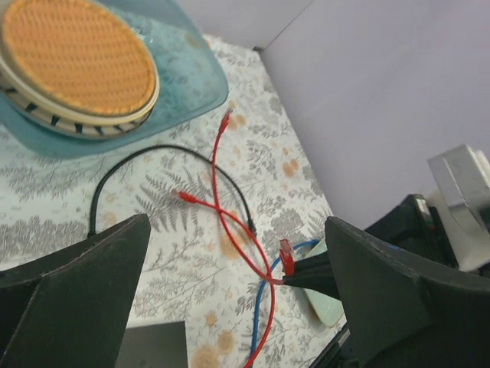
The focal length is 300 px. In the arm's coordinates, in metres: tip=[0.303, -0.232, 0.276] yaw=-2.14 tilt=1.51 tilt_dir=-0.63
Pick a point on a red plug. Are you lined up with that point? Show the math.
Red plug: pixel (286, 252)
Where the gripper would land if lowered vertically: (70, 309)
Gap right in the picture ≈ 0.103 m
Gap up in the picture ≈ 0.030 m
Picture right, in the arm's axes = (cos(yaw), sin(yaw)) = (cos(-2.14), sin(-2.14)) = (-0.539, -0.842)
Picture up, in the arm's axes = (-sin(yaw), cos(yaw)) = (0.842, -0.539)
Move = gap right * picture right + gap up * picture up = 0.103 * (-0.539, -0.842) + 0.030 * (0.842, -0.539) = (-0.030, -0.103) m
New position = tip + move = (0.303, -0.232) + (-0.030, -0.103) = (0.273, -0.335) m
Length of the move = sqrt((-0.030)^2 + (-0.103)^2) = 0.107 m
Lined up (within 0.02 m)? 0.107 >= 0.02, so no
